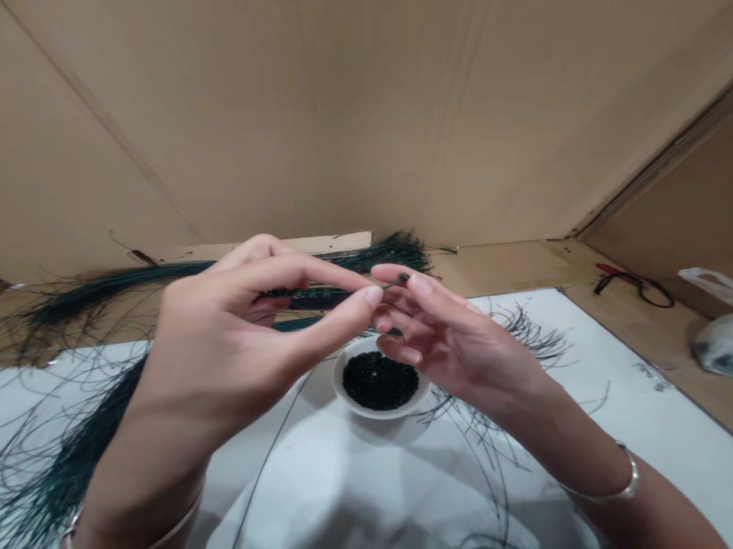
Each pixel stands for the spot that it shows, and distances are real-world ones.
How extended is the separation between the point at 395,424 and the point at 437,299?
0.878 feet

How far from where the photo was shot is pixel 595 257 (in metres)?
0.533

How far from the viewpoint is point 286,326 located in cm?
39.4

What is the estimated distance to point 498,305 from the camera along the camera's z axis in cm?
42.7

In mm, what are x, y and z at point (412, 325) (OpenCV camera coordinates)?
(34, 50, 177)

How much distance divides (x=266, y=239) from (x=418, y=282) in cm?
8.5

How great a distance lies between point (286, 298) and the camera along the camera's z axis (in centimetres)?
12.9

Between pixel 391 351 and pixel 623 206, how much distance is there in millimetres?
670

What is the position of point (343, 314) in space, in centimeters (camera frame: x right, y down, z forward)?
(-1.0, 2.3, 10.4)

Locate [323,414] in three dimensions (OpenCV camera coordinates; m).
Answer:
(-0.052, 0.225, 0.295)

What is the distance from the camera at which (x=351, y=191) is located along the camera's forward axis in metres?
0.377

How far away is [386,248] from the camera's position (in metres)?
0.453

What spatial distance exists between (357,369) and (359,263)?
238 mm

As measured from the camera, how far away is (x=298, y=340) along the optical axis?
0.094 meters

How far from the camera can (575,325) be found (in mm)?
393

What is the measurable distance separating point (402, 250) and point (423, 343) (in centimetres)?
32.3

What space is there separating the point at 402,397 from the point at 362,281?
0.848 ft

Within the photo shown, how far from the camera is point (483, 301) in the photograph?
0.434 metres
